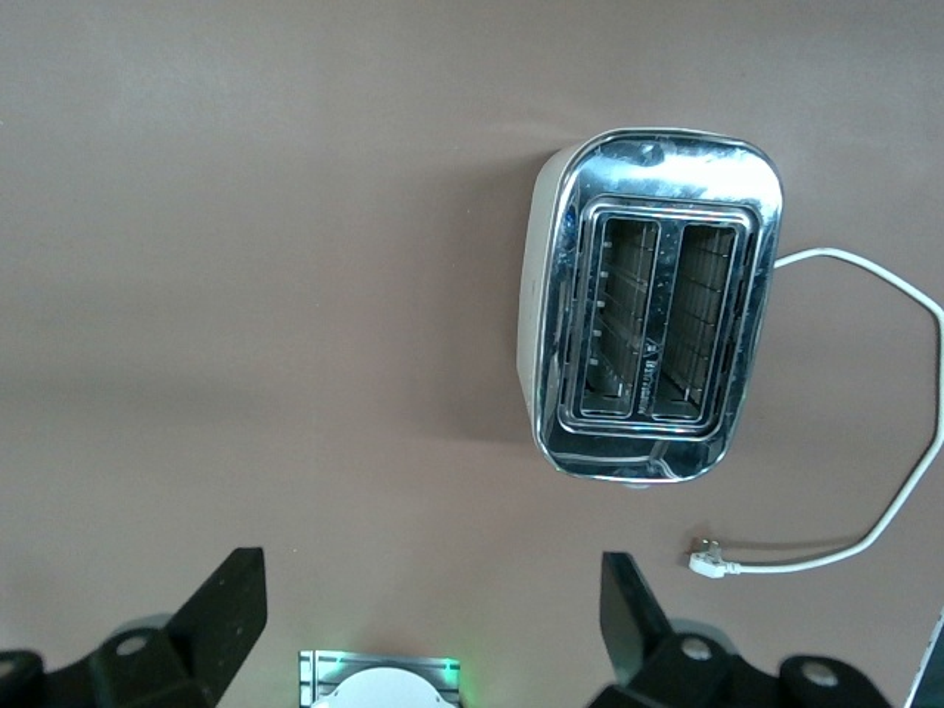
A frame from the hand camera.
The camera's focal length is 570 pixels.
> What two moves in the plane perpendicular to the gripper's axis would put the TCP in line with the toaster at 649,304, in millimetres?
right: 131, up: 69
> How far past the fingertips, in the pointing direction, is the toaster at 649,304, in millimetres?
230
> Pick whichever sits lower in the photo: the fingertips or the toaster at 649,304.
the fingertips
